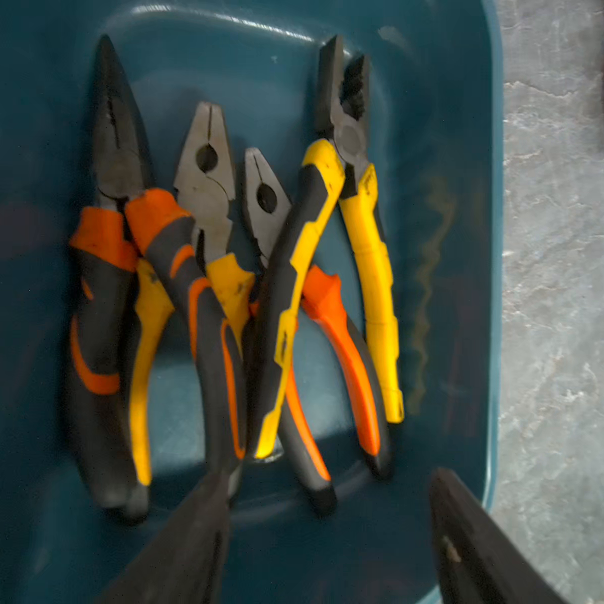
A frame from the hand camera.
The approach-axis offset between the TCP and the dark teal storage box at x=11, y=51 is 5 centimeters.
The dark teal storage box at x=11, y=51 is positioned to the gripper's left.
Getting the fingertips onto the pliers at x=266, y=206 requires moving 3 centimeters to the left, 5 centimeters up and 9 centimeters forward.
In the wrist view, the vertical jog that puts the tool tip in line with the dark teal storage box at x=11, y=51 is 10 centimeters up.
